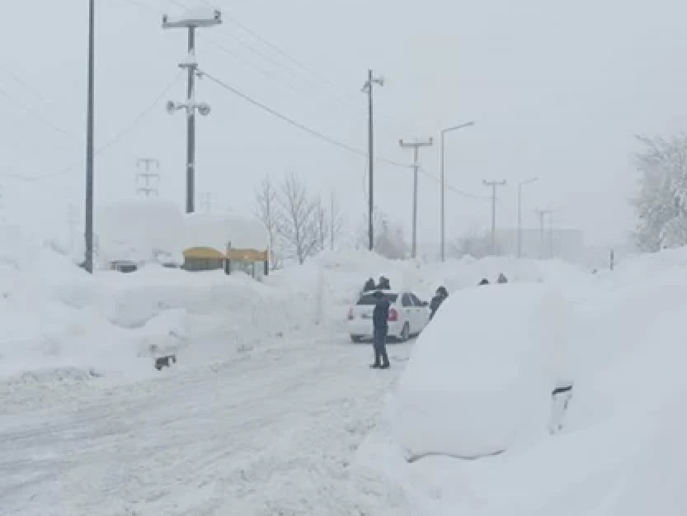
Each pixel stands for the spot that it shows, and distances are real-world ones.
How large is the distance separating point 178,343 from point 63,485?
11.3 metres

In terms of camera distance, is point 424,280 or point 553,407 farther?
point 424,280

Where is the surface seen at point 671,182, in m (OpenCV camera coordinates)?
(18.37, -4.25, 51.06)

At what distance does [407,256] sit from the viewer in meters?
77.8

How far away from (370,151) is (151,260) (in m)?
16.7

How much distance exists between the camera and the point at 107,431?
11.5m

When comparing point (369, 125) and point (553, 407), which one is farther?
point (369, 125)

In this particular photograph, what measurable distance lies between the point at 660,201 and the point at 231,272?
105ft

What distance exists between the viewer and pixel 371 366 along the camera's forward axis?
18794 mm

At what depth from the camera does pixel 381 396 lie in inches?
553

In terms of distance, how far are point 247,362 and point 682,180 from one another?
124 ft

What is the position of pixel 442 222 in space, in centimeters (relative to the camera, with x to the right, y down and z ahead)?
(639, -229, 5901)

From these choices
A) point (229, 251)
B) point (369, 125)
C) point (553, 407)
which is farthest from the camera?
point (369, 125)

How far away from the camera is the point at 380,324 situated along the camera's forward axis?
60.7 feet

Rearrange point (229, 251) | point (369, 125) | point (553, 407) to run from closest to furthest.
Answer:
point (553, 407) → point (229, 251) → point (369, 125)

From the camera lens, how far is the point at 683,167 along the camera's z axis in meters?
50.9

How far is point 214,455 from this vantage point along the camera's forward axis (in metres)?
9.77

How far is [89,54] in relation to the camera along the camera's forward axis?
21.3 metres

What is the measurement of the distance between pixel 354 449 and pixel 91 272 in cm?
1373

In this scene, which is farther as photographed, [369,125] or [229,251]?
[369,125]

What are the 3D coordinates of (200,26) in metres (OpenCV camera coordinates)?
(-4.92, -7.97, 31.80)

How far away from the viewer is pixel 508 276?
168ft

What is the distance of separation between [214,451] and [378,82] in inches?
1345
